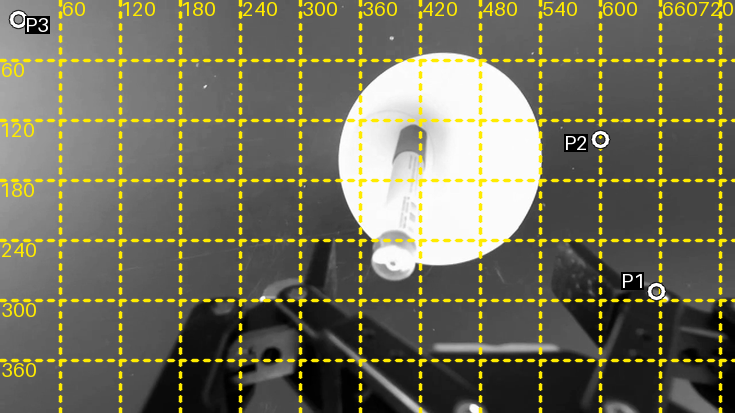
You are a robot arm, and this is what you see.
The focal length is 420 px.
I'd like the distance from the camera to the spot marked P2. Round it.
0.31 m

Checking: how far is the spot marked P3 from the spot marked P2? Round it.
0.38 m

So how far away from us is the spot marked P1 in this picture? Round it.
0.12 m

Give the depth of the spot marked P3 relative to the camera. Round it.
0.23 m

